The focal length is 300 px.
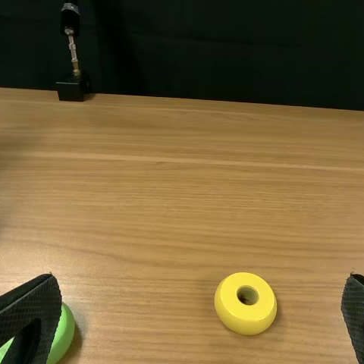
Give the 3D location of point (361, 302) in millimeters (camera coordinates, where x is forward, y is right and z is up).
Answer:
(80, 51, -34)

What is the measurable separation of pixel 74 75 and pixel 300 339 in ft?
1.89

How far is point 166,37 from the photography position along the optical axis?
0.65 m

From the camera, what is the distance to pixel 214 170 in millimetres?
401

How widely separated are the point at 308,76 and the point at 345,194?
1.295 ft

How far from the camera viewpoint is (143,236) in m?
0.30

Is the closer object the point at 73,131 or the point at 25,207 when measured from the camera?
the point at 25,207

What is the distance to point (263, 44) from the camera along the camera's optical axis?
63.0 cm

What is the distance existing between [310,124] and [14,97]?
55.7 centimetres

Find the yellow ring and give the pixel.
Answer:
(247, 313)

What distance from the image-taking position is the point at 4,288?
0.824ft

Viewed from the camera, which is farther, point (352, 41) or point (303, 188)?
point (352, 41)

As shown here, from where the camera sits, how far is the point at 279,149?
1.482ft

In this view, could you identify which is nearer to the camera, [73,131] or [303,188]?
[303,188]

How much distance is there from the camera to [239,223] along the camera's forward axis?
0.32m

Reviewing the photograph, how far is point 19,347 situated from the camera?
8.4cm

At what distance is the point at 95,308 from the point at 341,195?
1.026 ft

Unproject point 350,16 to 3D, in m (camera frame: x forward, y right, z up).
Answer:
(0.579, 0.346, 0.340)
